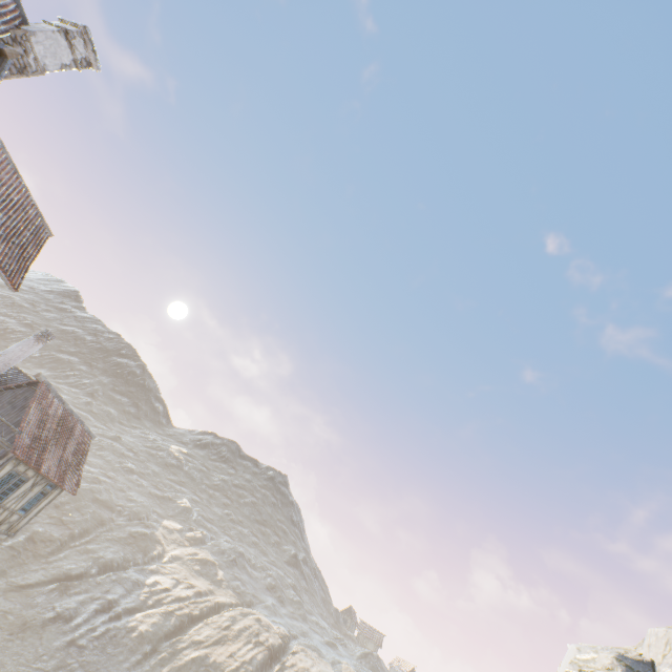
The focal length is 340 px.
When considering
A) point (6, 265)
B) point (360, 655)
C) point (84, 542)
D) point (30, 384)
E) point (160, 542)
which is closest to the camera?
point (6, 265)

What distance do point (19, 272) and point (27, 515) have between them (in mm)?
14210

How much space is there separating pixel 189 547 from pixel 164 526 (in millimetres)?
5630

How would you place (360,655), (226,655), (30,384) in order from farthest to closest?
(360,655) > (226,655) > (30,384)

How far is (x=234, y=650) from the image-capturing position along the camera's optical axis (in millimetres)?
37469

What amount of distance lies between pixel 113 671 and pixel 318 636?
137 ft

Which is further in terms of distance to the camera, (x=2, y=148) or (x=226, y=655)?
(x=226, y=655)

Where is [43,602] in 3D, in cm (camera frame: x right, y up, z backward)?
(-2669, -2430, -3067)

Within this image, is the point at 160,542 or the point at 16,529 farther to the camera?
the point at 160,542

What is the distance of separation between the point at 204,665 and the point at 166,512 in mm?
35174

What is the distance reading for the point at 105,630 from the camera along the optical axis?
31547 mm

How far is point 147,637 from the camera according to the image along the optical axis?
3350 centimetres

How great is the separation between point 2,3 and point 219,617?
5535 cm

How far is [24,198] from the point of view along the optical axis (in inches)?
547

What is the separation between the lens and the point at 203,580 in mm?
49750

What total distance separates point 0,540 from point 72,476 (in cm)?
2413

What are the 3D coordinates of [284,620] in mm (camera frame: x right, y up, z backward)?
(-8435, -46096, -54531)

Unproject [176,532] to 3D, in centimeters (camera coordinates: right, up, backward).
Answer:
(-2778, -3439, -5869)

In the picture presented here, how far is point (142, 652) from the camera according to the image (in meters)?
31.9

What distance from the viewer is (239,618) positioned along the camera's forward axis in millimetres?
43344

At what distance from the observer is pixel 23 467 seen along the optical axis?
1667cm

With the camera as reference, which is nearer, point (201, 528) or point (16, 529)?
point (16, 529)

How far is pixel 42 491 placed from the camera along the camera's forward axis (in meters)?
18.7
